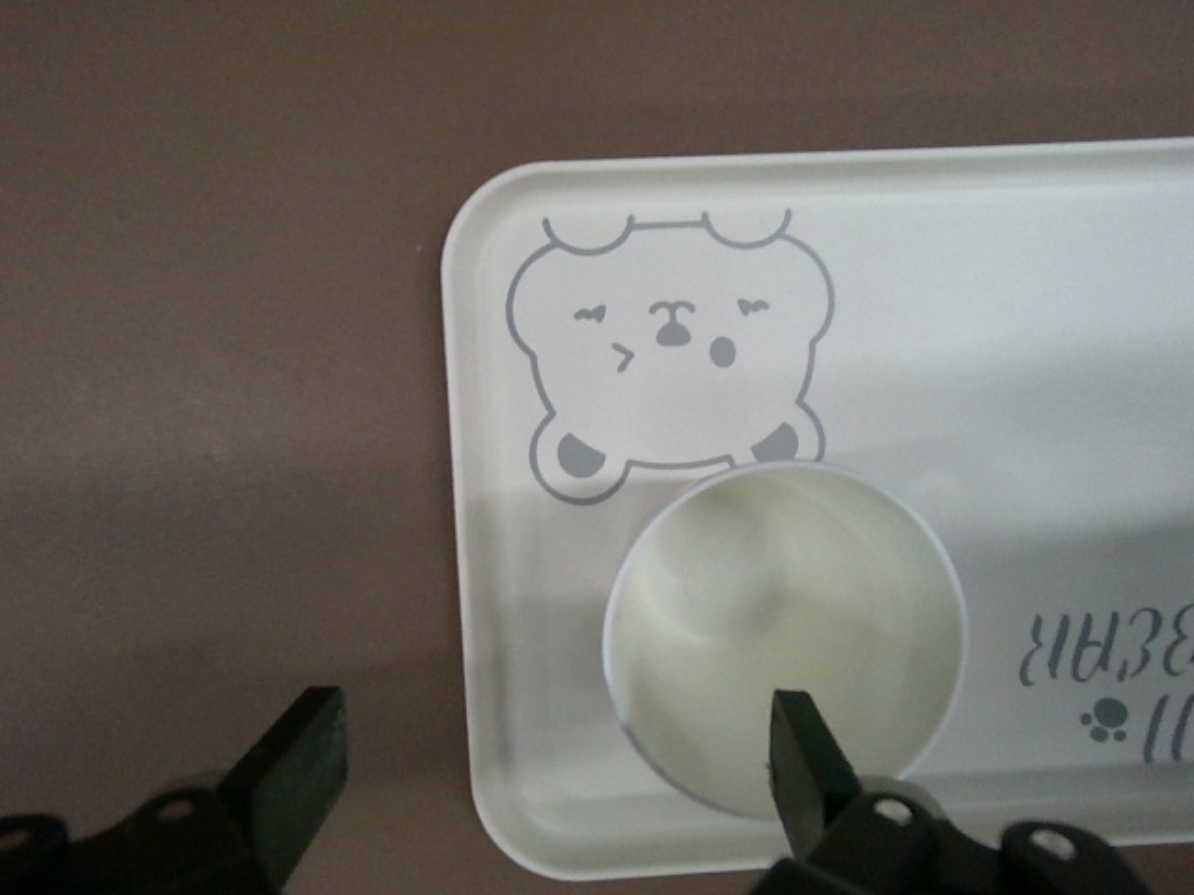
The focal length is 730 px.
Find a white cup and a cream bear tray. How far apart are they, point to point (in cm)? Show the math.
White cup: at (786, 577), depth ≈ 23.1 cm
Cream bear tray: at (956, 325), depth ≈ 23.1 cm
Offset in the image plane ≈ 9.7 cm
Depth offset = 23.1 − 23.1 = 0.0 cm
Straight-line distance = √(offset in the image plane² + depth offset²) = √(9.7² + 0.0²) = 9.7 cm
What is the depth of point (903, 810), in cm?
10.3
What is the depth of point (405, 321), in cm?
22.9
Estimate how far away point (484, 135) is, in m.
0.227
